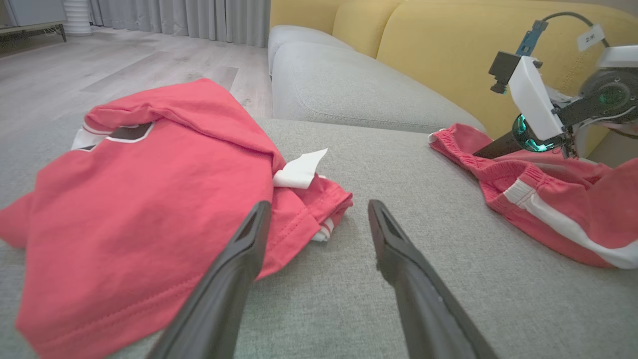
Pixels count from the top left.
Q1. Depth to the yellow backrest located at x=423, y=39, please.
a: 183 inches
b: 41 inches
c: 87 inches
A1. b

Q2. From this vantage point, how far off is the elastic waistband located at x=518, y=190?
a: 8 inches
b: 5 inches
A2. a

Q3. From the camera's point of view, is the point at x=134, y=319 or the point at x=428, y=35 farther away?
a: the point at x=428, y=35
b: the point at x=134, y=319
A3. a

